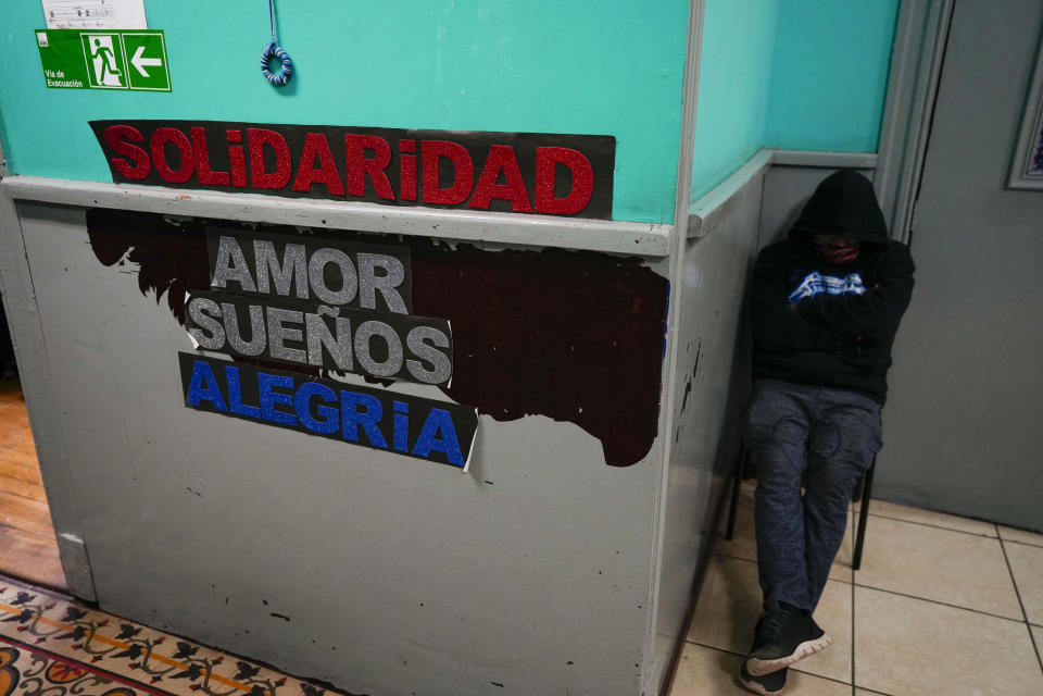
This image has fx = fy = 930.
The distance from the camera to the black hoodie is 2.9 metres.
The black hoodie is approximately 0.5 metres in width.
Of the red glitter sign at 368,164 and the gray sweatpants, the one in front from the camera's view is the red glitter sign.
The object referred to as the red glitter sign at 368,164 is roughly 1.2 metres long.
